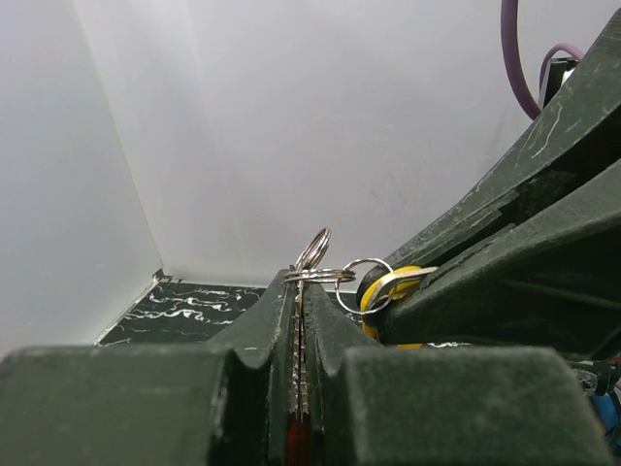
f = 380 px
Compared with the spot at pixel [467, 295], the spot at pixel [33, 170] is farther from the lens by 21 inches.
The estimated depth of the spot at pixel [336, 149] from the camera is 26 inches.
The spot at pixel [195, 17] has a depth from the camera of 25 inches.
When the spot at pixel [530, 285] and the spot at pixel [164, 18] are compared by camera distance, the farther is the spot at pixel [164, 18].
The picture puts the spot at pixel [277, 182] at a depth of 29 inches.
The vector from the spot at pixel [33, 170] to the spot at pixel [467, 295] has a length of 30 inches.
